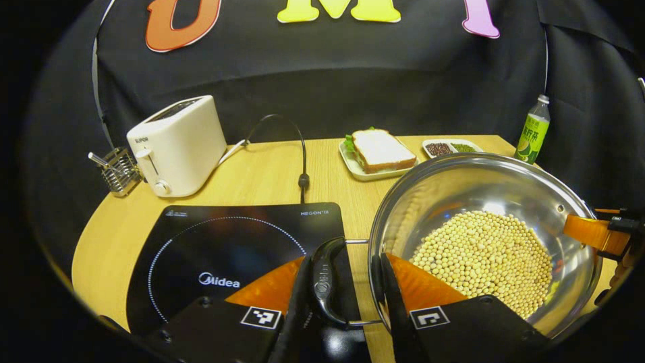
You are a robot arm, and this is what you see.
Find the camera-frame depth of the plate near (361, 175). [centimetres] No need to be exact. 36 centimetres.
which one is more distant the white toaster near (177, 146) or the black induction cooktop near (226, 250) The white toaster.
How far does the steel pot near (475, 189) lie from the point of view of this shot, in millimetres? 208 millimetres.
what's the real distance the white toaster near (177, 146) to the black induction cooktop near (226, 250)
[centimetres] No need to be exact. 22 centimetres.
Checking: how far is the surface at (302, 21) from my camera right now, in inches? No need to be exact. 16 inches.
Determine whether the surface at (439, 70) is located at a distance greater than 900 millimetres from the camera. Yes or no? No.
